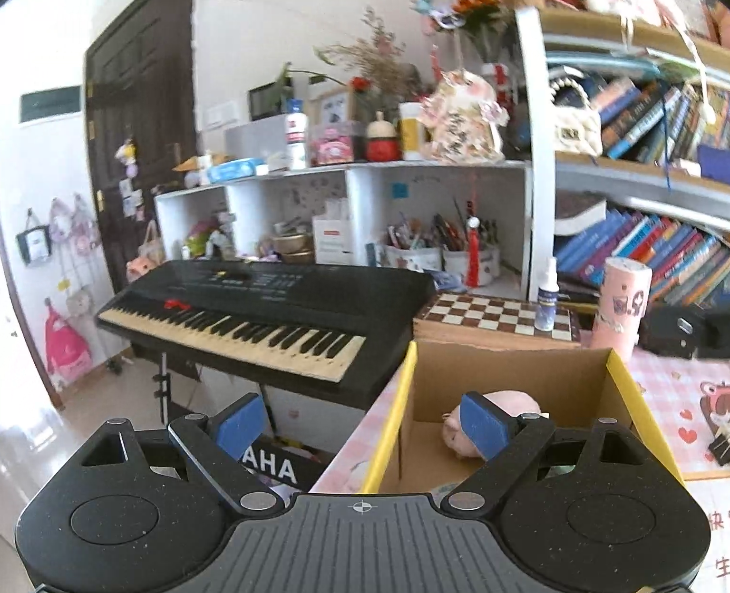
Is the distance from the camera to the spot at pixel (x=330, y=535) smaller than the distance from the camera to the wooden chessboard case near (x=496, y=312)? yes
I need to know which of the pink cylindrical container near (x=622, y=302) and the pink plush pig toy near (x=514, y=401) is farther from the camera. The pink cylindrical container sits farther back.
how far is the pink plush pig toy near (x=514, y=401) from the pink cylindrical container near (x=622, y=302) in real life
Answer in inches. approx 11.7 in
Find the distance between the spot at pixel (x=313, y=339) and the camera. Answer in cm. It's about 60.7 cm away.
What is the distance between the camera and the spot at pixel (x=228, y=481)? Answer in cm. 6.3 cm.
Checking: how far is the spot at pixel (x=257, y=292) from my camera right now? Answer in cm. Somewhere near 77.5 cm.
